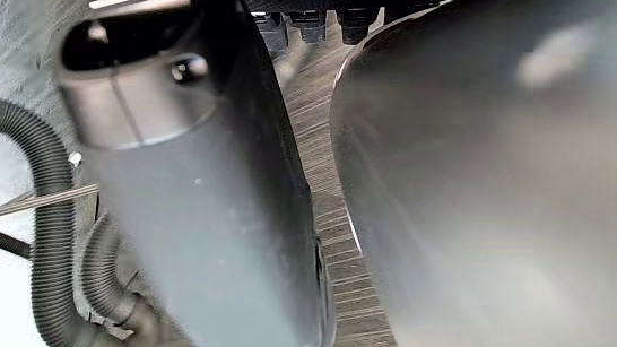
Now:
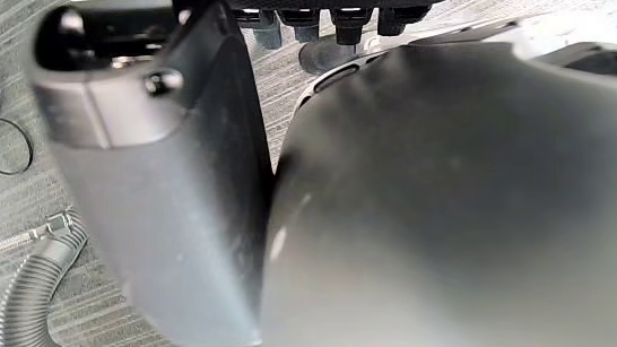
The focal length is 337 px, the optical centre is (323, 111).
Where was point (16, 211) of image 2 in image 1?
hidden
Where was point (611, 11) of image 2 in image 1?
out of view
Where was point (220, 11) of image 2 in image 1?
on the gripper
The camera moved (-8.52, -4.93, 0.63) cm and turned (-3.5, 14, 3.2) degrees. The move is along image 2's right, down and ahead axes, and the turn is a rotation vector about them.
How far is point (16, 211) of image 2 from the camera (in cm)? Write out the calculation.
Match in image 1: hidden, so can't triangulate
Estimated depth ≈ 80.1 cm
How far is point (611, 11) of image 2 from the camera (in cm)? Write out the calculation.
Match in image 1: out of view, so can't triangulate
Estimated depth ≈ 59.4 cm
